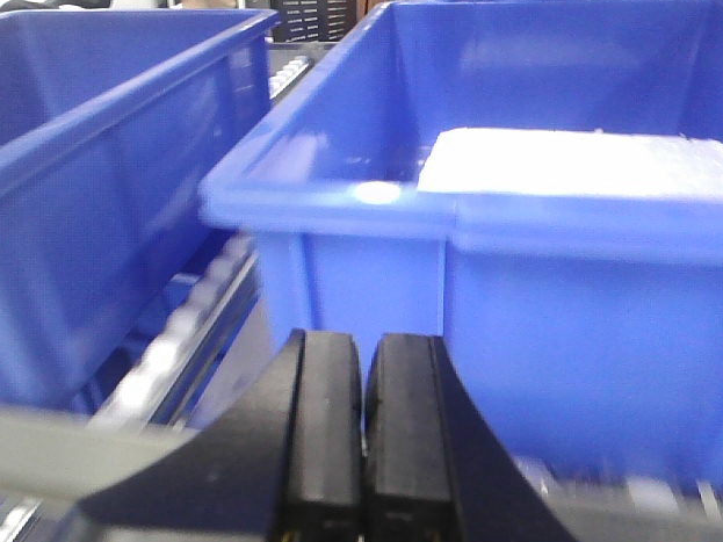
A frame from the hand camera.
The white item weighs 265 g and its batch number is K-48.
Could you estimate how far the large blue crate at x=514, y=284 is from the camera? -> 247 millimetres
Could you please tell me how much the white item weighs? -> 265 g
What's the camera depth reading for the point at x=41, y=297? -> 351 millimetres
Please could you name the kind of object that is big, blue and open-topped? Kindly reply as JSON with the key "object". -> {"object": "crate"}
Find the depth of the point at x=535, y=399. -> 295 millimetres
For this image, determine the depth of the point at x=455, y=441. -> 84 millimetres
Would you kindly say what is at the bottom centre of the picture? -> Two dark gripper fingers
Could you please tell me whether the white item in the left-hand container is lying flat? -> The white item is in the right-hand container.
